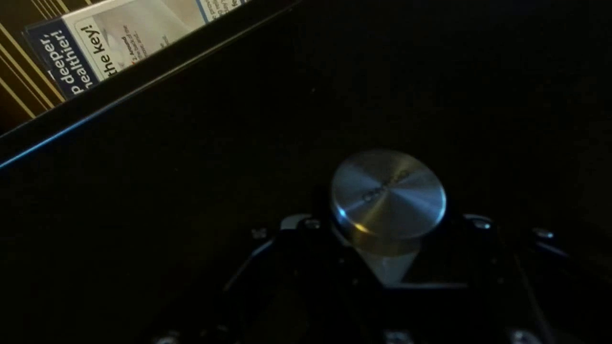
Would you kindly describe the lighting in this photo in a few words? Very dim, mostly in shadow
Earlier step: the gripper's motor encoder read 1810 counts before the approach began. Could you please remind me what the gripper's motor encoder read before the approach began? The gripper's motor encoder read 1810 counts.
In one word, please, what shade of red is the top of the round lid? Silver
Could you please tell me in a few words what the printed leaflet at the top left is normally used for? Giving people information to read
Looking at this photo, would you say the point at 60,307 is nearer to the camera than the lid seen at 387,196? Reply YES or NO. NO
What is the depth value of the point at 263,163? approximately 10.5 in
